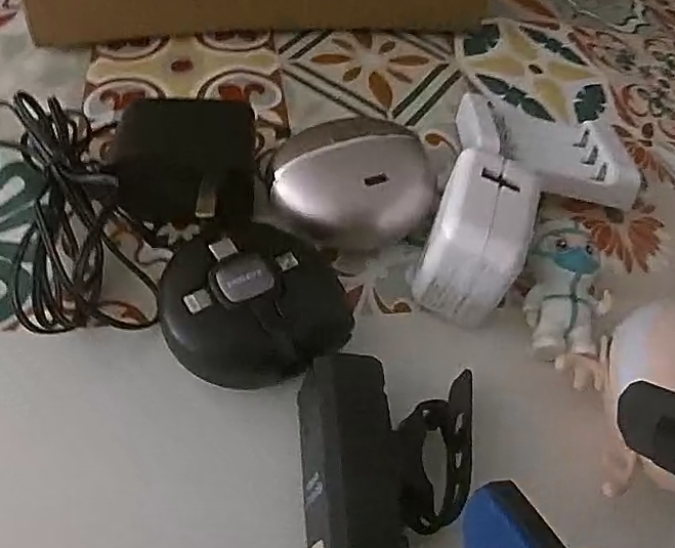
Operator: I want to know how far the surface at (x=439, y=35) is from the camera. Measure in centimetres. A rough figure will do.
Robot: 32 cm
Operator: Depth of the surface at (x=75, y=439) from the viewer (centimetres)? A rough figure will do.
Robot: 17 cm
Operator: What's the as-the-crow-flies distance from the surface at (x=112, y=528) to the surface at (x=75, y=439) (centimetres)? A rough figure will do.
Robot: 3 cm
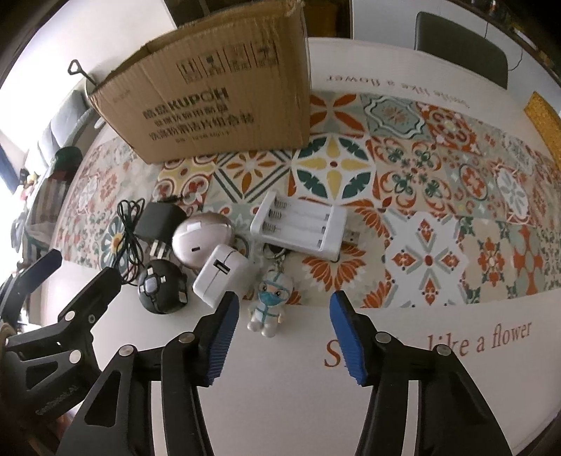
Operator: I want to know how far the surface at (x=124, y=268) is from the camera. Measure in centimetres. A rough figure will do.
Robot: 21 cm
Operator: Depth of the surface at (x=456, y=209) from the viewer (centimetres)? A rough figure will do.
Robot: 17 cm
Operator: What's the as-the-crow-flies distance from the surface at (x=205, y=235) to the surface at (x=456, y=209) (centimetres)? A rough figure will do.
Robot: 25 cm
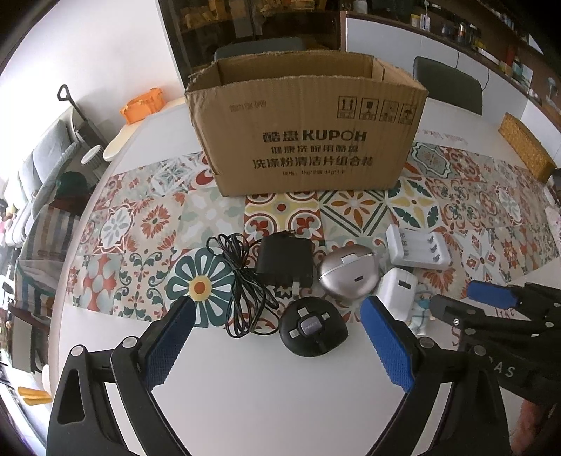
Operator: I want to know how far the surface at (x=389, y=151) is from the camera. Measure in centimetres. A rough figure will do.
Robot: 20 cm
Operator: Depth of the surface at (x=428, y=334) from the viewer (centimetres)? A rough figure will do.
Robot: 17 cm
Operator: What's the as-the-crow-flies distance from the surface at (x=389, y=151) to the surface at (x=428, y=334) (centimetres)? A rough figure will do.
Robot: 20 cm
